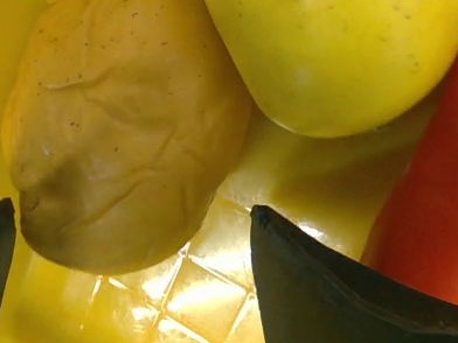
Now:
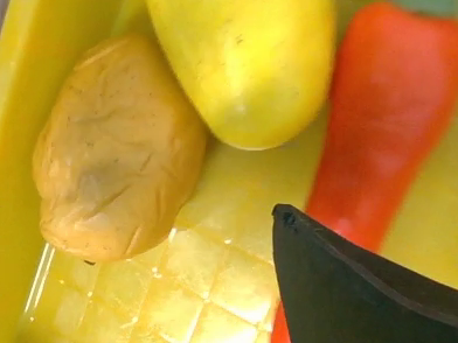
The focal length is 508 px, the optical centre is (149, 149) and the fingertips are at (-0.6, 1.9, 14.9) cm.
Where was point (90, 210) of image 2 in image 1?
[84, 217]
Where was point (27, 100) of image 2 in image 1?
out of view
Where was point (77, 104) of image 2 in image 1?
[51, 60]
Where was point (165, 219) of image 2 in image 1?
[193, 218]
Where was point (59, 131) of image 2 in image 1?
[28, 101]
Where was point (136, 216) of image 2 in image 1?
[150, 225]
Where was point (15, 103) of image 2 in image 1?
out of view
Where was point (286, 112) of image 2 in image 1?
[395, 94]
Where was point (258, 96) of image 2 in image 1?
[353, 64]
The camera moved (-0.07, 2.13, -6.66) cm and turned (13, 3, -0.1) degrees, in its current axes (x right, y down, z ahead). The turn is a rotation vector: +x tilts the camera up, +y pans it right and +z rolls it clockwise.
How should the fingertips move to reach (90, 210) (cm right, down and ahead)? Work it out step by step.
Same point in image 1: (84, 217)
Lens distortion: small
With the camera's turn undone = (84, 217) rotated by (-13, -3, 0.1) degrees = (52, 341)
Disparity in y = 341 - 210 = 131 px
Pixels from centre = 341 - 149 = 192 px
Depth = (focal length * move down - pixels from centre * move ahead) / disparity = (508 * 2.13 - 192 * (-6.66)) / 131 = (1082.04 - (-1278.72)) / 131 = 2360.76 / 131 = 18.0 cm
Right of the camera = (x - centre x) * depth / focal length = (90 - 149) * 18.0 / 508 = -2.1 cm
Down from the camera = (y - centre y) * depth / focal length = (210 - 149) * 18.0 / 508 = 2.2 cm
Offset = (right, down, depth) - fingertips = (-2.1, 2.2, 18.0) - (-0.6, 1.9, 14.9) = (-1.5, 0.3, 3.1) cm
Would the fingertips close on that exact spot? no
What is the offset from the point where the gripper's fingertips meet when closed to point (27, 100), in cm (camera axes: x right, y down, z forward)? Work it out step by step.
Same point in image 1: out of view, so can't triangulate
Estimated depth: about 19.2 cm
Right of the camera = (x - centre x) * depth / focal length = (27 - 149) * 19.2 / 508 = -4.6 cm
Down from the camera = (y - centre y) * depth / focal length = (100 - 149) * 19.2 / 508 = -1.9 cm
Offset = (right, down, depth) - fingertips = (-4.6, -1.9, 19.2) - (-0.6, 1.9, 14.9) = (-4.0, -3.8, 4.3) cm
Would the fingertips close on that exact spot? no
